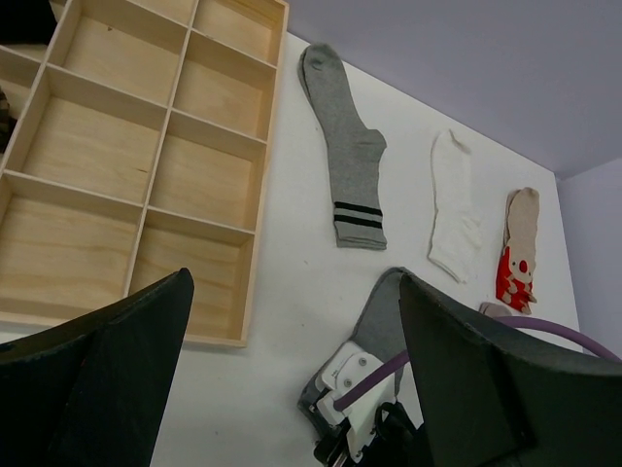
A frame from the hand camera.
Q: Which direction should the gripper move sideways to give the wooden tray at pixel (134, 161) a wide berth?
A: right
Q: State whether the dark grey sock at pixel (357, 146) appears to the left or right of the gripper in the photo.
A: right
